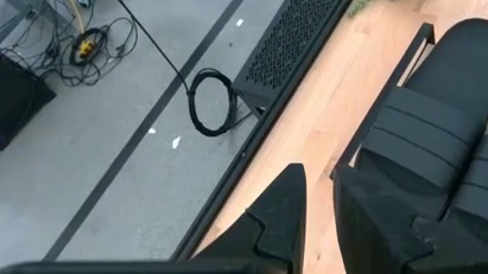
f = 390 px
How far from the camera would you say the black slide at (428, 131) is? 0.327 m.
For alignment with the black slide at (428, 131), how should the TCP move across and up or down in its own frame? 0.109 m to the right, 0.068 m down.
